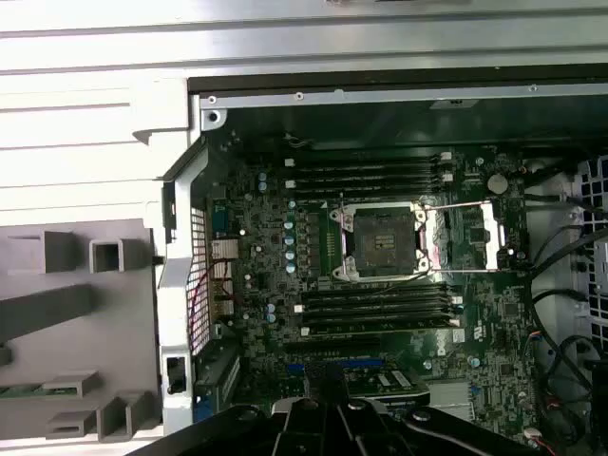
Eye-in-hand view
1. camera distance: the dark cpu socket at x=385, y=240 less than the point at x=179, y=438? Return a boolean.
false
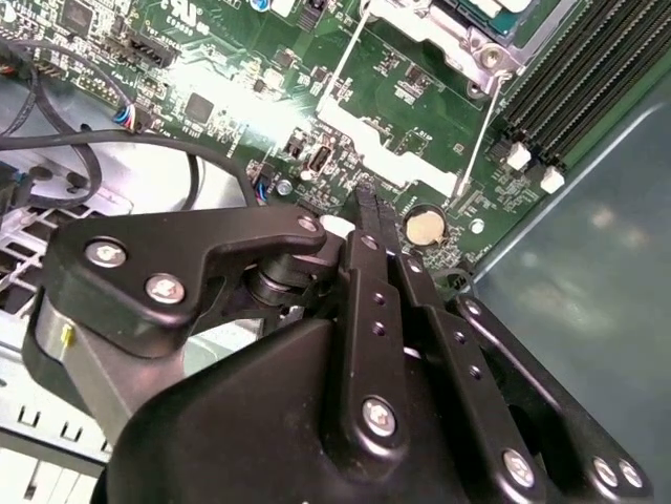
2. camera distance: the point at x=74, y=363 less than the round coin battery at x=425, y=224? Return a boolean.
true
